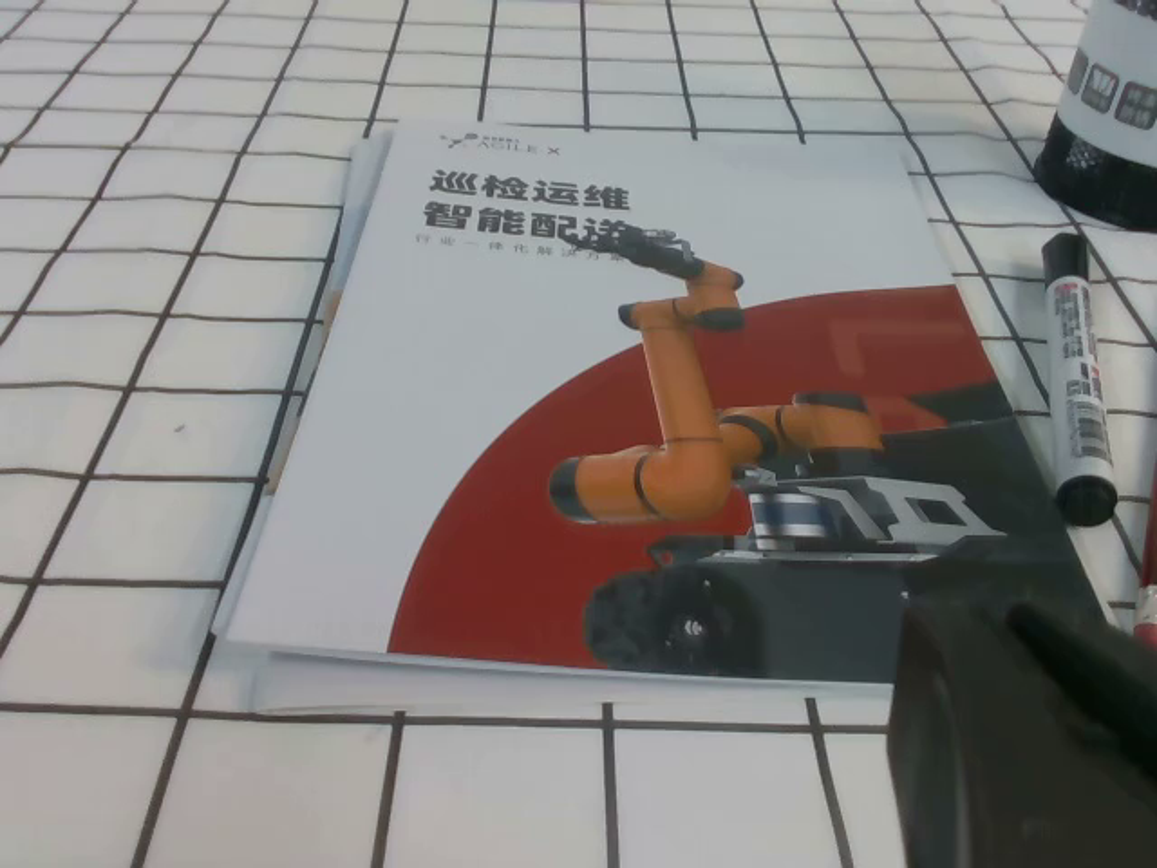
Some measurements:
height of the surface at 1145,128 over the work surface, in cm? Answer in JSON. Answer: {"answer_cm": 3.8}
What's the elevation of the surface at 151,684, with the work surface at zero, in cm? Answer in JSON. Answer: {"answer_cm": 0.0}
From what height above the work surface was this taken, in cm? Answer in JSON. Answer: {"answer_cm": 21.4}
